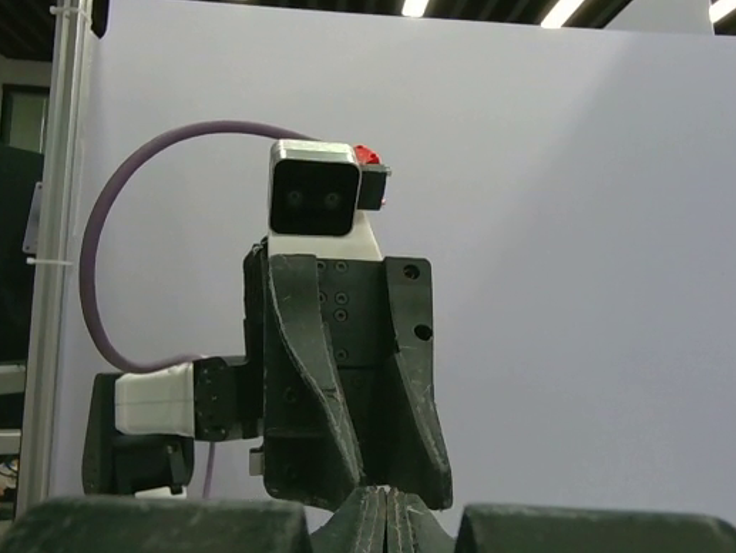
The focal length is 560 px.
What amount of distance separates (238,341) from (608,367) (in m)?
0.501

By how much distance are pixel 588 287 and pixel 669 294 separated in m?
0.120

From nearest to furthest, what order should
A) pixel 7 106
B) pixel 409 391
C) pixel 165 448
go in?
pixel 409 391 < pixel 165 448 < pixel 7 106

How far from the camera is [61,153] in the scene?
2.356ft

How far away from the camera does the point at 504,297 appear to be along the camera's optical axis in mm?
756

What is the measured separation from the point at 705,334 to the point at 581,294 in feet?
0.626

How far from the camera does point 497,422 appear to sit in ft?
2.460

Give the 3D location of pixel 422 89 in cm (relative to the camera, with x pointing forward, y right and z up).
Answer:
(76.6, 7.5, 25.8)

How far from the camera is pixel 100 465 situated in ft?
1.709

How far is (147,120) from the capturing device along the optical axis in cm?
74.4

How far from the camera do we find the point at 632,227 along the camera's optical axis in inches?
30.26

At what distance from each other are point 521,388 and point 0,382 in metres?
0.714

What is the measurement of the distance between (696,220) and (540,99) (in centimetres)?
28.2

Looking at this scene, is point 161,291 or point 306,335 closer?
point 306,335

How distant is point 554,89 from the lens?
2.540ft

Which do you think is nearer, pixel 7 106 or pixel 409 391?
pixel 409 391

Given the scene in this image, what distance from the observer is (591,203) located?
0.767 metres

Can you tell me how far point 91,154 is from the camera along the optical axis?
73.8 centimetres

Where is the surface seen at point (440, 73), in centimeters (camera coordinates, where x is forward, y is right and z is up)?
(76.9, 10.1, 28.1)

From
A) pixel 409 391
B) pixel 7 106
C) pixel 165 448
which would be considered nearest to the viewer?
pixel 409 391

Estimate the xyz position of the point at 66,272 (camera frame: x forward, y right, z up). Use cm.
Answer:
(71.4, -37.9, 0.5)

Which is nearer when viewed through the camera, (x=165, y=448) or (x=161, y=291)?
(x=165, y=448)

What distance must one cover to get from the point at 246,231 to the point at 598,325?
1.616ft
